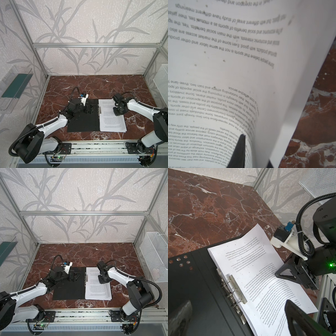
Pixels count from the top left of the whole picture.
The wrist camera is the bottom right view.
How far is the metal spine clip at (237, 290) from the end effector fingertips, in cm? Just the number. 13.3
